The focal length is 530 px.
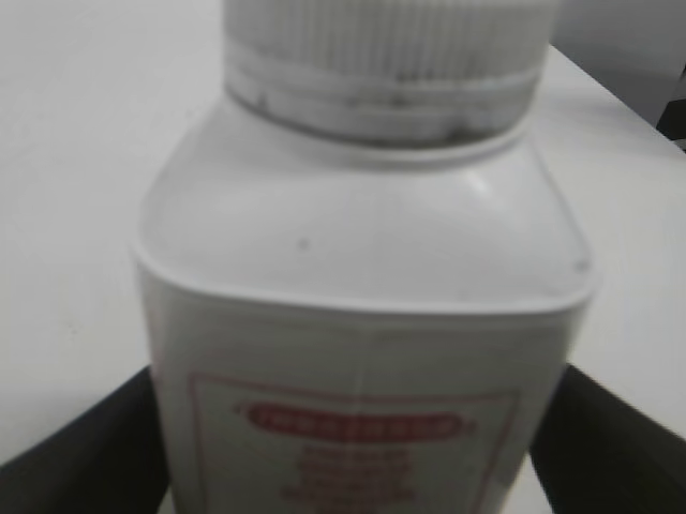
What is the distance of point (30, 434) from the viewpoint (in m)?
0.125

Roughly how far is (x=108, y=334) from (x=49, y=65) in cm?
25.3

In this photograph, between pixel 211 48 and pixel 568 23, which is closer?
pixel 211 48

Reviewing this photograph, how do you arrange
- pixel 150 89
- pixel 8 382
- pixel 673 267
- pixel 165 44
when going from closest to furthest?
pixel 8 382
pixel 673 267
pixel 150 89
pixel 165 44

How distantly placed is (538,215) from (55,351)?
0.650ft

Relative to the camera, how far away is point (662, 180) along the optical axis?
29.1 centimetres

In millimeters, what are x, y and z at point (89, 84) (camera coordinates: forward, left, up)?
(316, 150, 92)

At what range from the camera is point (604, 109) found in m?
0.385

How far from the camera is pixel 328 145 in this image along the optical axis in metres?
0.274

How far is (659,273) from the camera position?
213 mm

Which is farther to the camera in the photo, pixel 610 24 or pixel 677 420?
pixel 610 24

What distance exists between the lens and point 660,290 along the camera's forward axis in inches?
8.01

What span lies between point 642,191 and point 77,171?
0.899 feet

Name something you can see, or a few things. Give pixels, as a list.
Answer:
- bottle (366, 321)

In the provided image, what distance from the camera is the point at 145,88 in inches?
12.64

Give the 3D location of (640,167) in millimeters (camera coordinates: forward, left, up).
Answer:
(302, -169, 41)

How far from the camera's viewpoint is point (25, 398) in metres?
0.133

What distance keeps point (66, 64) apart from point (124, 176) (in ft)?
0.519
